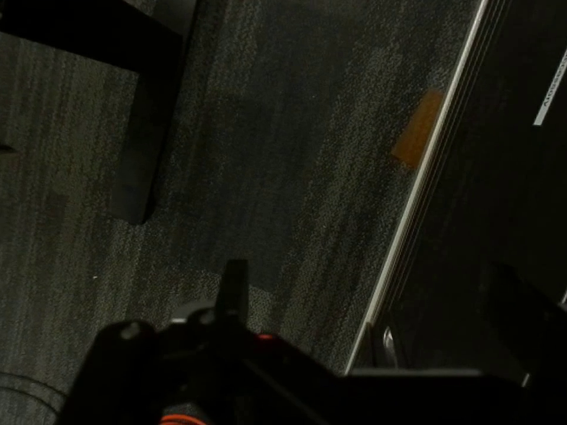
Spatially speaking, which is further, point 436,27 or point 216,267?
point 216,267

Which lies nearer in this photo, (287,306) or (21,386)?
(287,306)

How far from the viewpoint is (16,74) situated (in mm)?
848

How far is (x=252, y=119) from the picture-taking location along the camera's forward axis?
80.4 cm

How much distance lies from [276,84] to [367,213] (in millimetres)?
290

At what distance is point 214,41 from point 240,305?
2.458ft

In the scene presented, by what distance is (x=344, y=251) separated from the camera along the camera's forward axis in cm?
83.1

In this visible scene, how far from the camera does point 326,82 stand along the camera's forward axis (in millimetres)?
774

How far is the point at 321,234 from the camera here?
2.726 ft

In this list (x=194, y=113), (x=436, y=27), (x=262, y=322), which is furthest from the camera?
(x=262, y=322)

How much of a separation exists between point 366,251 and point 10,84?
767 mm

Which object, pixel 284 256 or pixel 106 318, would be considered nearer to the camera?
pixel 284 256

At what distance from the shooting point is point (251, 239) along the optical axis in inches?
33.54

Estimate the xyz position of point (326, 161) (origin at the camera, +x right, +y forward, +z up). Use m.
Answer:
(0.080, 0.801, 0.094)

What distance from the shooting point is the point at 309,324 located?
87.0 centimetres

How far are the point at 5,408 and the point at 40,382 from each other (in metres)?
0.124

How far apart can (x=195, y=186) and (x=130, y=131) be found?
0.506ft

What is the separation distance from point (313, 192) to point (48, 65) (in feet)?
1.853

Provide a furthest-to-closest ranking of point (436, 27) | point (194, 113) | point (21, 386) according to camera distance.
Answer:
point (21, 386) > point (194, 113) > point (436, 27)

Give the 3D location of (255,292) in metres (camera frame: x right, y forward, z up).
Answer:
(-0.057, 0.873, -0.162)

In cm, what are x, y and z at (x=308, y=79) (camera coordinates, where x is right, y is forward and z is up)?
(4.4, 77.7, 23.8)

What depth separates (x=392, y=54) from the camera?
0.751 metres

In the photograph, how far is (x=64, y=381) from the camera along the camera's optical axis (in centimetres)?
97.1
